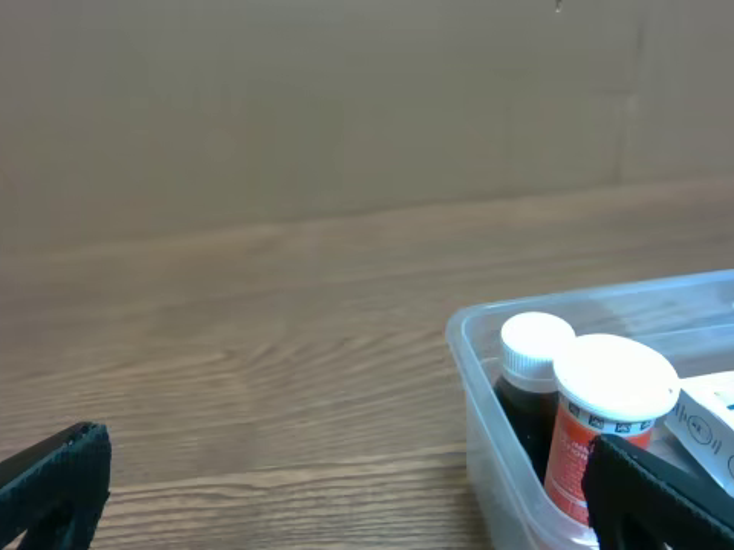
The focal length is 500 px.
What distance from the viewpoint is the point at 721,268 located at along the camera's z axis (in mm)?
452

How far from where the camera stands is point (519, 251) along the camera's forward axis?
0.507 metres

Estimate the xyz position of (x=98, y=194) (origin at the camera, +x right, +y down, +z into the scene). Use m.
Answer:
(-0.325, -0.097, 0.586)

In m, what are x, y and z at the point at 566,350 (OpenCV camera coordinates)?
(0.064, 0.024, 0.162)

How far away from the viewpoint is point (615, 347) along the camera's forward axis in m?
0.160

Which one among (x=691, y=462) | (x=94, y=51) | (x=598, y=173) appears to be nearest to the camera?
(x=691, y=462)

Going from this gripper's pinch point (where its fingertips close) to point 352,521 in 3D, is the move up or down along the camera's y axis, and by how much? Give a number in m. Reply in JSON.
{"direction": "down", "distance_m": 0.097}

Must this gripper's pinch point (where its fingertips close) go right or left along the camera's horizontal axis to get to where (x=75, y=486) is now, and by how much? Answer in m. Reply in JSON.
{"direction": "left", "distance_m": 0.045}

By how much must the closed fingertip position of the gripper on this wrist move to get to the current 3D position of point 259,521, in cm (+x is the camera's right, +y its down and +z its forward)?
(-5.3, 9.9, 17.0)

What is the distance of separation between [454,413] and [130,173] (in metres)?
0.472

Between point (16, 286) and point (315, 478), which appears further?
point (16, 286)

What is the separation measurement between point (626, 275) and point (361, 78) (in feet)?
1.122

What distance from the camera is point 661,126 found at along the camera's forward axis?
62.0cm

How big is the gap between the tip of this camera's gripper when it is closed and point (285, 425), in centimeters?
24.2

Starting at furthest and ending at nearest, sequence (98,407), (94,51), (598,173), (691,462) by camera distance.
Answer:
(598,173), (94,51), (98,407), (691,462)

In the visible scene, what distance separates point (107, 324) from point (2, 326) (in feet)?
0.360

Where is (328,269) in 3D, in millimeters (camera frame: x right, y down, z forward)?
(-40, -5, 501)

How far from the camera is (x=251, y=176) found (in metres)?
0.595

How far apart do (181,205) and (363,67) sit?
0.272 meters

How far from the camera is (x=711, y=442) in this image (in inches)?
10.16

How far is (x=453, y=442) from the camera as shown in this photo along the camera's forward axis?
30.5 centimetres

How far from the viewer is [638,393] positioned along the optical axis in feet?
0.473

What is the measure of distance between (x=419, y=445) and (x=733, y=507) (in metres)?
0.248

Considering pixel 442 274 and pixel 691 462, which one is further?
pixel 442 274

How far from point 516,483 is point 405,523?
0.112 m

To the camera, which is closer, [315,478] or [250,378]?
[315,478]

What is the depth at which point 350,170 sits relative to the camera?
605 mm
